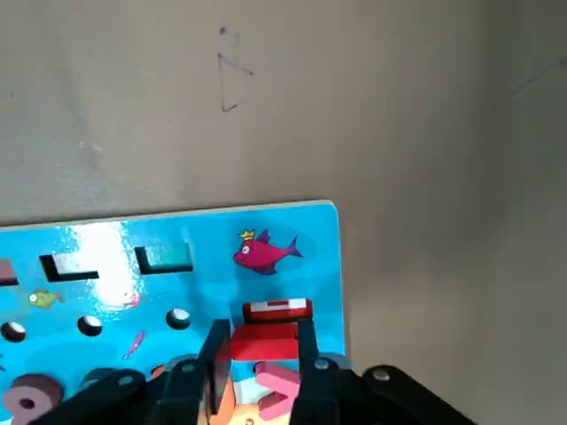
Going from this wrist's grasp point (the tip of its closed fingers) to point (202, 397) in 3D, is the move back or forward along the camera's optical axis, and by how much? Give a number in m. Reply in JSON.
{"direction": "back", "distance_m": 0.057}

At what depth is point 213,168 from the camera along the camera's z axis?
14.9cm

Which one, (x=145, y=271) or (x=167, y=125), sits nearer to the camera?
(x=167, y=125)

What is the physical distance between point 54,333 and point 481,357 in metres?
0.225

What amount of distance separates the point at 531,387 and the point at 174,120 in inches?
9.17

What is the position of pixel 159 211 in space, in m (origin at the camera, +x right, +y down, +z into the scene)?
(-0.056, -0.001, 0.155)

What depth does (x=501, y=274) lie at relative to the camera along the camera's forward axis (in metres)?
0.167

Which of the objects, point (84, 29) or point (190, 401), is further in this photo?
point (84, 29)

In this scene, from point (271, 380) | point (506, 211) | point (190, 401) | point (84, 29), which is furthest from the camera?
point (271, 380)

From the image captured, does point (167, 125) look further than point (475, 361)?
No

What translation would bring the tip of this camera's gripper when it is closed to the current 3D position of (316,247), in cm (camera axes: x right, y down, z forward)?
(2.3, -3.9, 0.3)

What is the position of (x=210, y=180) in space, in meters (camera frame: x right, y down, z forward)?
(-0.033, -0.015, 0.150)

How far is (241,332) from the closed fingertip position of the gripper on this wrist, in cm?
1.3

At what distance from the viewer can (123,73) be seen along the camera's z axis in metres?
0.136

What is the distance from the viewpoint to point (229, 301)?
0.168 meters

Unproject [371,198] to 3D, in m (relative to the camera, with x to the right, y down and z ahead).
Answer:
(0.039, -0.007, 0.154)

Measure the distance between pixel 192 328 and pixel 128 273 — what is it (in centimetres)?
4.2

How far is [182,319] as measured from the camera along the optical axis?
17.4 centimetres

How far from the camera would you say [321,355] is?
0.394ft

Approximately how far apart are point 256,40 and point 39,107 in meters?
0.094

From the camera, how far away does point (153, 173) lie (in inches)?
5.88

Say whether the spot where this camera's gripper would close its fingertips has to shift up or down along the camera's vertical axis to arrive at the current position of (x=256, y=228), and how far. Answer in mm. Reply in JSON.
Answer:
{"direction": "up", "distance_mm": 48}

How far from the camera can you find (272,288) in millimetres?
166

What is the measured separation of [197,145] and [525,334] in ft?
0.626

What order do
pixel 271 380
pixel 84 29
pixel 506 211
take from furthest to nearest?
pixel 271 380 → pixel 506 211 → pixel 84 29

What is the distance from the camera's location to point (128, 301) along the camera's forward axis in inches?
6.63

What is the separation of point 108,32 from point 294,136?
8.3 cm
